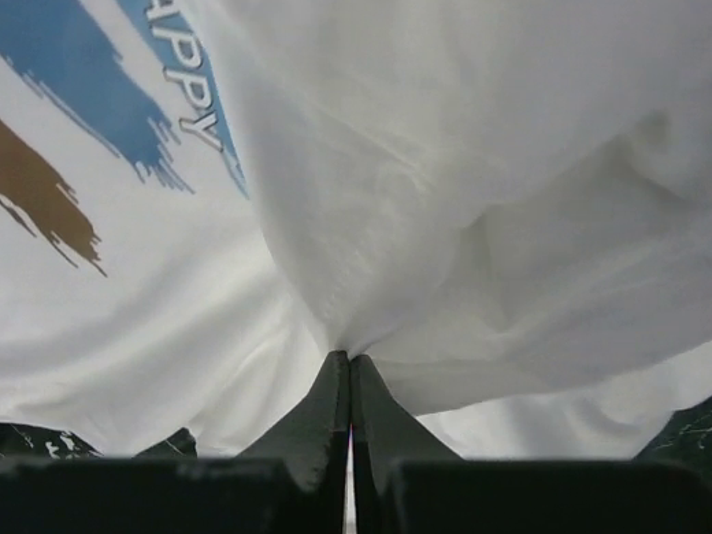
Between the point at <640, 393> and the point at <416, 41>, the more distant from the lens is the point at <640, 393>.
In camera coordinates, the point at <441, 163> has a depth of 0.143 m.
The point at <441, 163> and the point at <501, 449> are 0.123 m apart.
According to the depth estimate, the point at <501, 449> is 0.207 m from the camera.
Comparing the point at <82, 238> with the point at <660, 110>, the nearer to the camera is the point at <660, 110>.
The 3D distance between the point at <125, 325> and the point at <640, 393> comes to 0.199 m.
